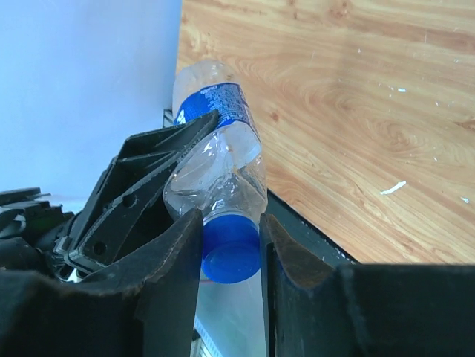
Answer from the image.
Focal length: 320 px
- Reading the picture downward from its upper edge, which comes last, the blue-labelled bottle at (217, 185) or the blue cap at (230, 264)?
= the blue cap
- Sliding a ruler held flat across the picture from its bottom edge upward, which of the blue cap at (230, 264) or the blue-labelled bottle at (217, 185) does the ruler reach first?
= the blue cap
